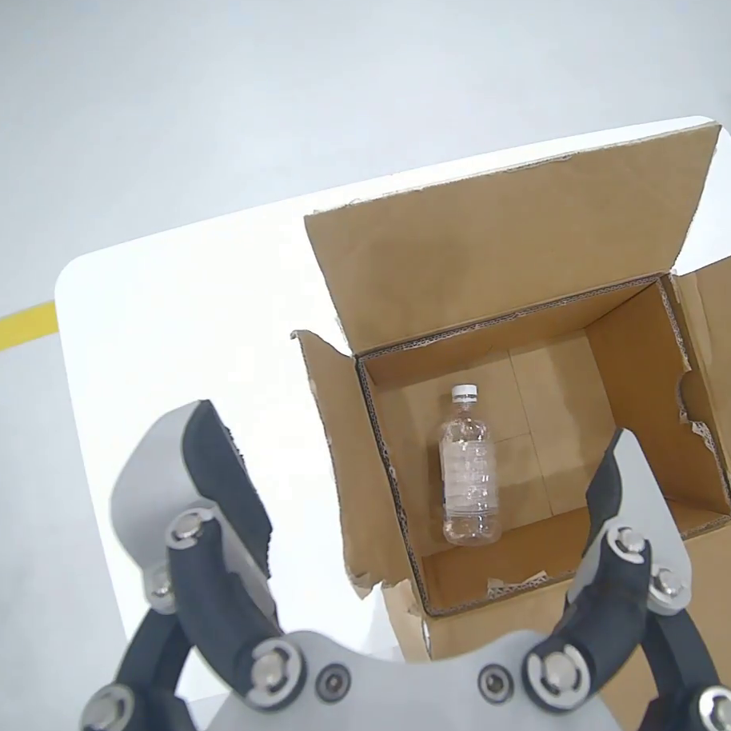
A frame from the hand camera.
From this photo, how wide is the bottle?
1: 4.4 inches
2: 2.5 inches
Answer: 2
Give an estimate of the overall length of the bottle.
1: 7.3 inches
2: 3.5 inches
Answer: 1
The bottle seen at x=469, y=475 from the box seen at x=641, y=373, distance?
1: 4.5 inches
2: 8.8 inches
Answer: 2
